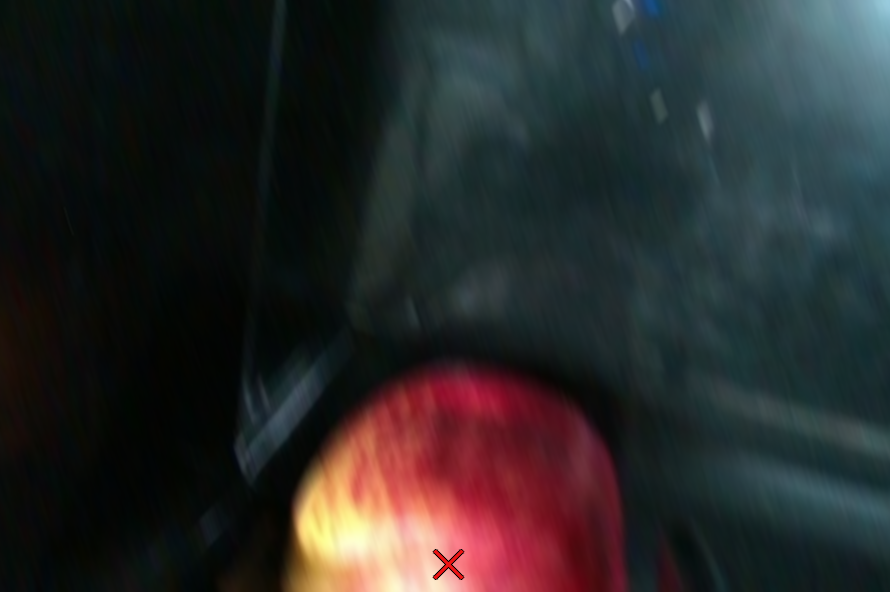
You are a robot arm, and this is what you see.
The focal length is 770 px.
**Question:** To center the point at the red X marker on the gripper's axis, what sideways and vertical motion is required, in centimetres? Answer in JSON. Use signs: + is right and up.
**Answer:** {"right_cm": -0.1, "up_cm": 1.6}

